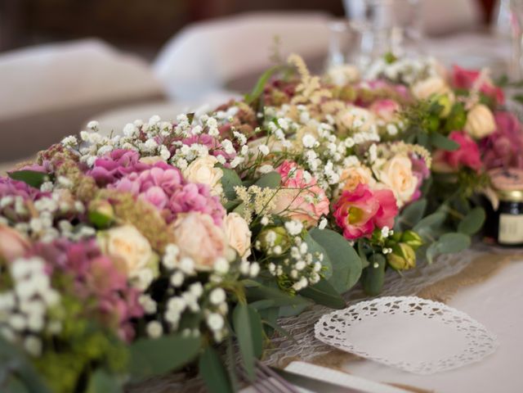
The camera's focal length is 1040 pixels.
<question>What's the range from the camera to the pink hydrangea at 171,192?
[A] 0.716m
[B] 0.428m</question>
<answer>A</answer>
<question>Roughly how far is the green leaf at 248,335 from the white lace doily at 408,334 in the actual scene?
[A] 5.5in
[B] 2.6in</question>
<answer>A</answer>
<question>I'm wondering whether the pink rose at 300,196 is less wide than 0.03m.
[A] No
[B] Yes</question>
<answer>A</answer>
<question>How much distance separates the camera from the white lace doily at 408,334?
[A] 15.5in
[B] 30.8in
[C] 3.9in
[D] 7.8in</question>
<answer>B</answer>
